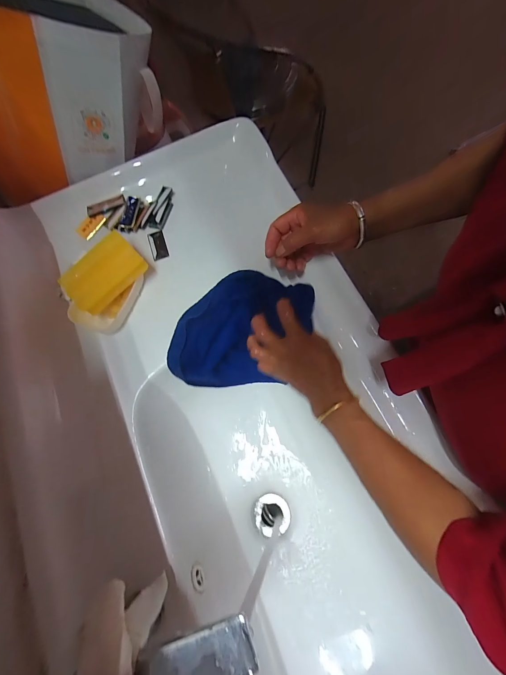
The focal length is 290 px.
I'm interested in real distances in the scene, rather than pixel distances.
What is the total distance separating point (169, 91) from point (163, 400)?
1.173 meters

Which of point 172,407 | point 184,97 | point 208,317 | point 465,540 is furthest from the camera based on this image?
point 184,97

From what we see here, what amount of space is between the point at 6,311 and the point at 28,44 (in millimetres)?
361

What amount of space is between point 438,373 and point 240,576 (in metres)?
0.389

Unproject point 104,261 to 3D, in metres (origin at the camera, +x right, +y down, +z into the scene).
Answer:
(-0.205, -0.106, 0.391)

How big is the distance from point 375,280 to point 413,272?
16.0 cm

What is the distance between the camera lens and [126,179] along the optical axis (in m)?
0.471

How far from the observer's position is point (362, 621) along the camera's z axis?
0.415m

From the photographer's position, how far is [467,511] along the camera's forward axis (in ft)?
0.850

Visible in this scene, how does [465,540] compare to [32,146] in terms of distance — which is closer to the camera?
[465,540]

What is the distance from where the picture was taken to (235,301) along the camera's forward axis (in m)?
0.408

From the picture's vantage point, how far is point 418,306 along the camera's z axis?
26.9 centimetres

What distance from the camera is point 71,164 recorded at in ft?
1.656

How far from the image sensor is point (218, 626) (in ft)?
0.751

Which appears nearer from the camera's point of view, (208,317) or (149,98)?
(208,317)

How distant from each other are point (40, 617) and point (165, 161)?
1.997 feet

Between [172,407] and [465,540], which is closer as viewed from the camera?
[465,540]

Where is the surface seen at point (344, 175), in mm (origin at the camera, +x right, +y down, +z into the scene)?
(529, -944, 1645)

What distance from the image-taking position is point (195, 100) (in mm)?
1088

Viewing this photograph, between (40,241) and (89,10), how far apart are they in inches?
15.77

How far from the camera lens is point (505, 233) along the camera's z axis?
20.4 cm

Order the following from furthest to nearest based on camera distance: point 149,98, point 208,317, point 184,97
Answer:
1. point 184,97
2. point 149,98
3. point 208,317

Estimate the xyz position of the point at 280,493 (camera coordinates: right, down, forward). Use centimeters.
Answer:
(4.4, 25.5, 48.3)
